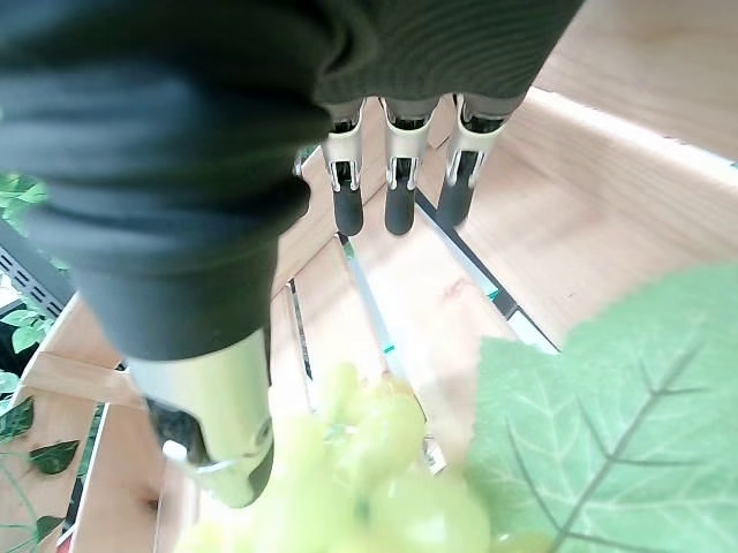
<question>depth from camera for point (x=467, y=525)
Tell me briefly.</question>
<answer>About 0.126 metres from the camera.</answer>
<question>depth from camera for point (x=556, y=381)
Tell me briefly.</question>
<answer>About 0.150 metres from the camera.</answer>
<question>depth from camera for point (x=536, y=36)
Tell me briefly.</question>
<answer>About 0.069 metres from the camera.</answer>
